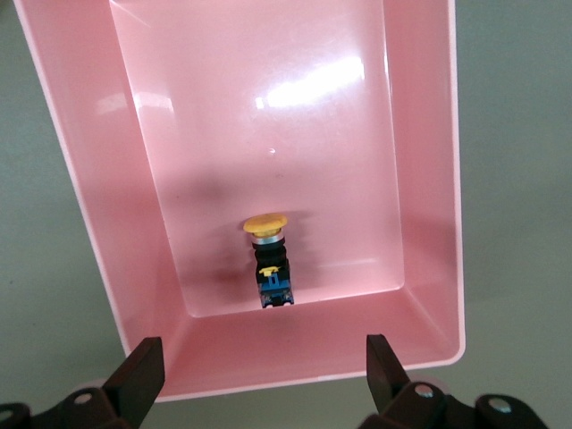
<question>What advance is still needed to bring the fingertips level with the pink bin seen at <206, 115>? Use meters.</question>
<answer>0.151</answer>
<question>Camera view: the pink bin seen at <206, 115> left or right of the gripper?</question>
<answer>left</answer>
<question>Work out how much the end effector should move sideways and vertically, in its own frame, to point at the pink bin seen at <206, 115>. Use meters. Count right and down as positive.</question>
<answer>(-0.058, -0.130)</answer>
